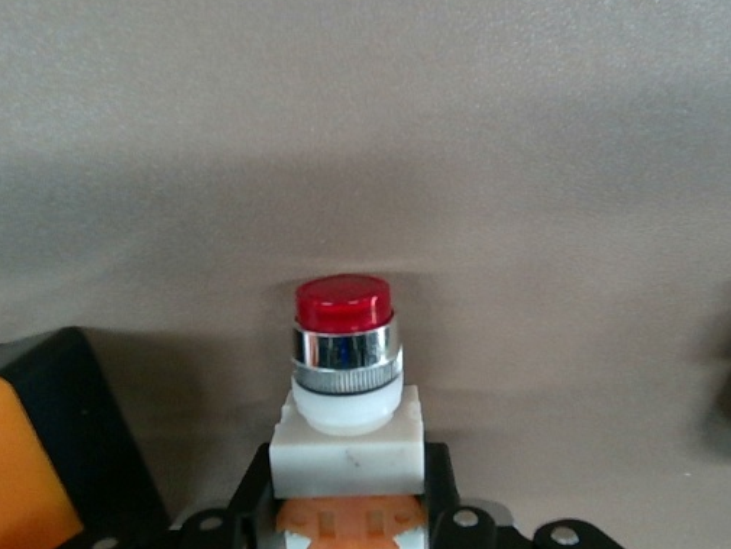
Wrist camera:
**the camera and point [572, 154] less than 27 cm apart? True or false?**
True

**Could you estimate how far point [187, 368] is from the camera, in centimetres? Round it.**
About 16 cm

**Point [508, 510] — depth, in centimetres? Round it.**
About 17 cm

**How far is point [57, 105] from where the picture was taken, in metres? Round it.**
About 0.14 m

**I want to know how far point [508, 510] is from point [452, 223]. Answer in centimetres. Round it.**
About 9 cm

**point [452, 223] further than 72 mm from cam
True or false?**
True

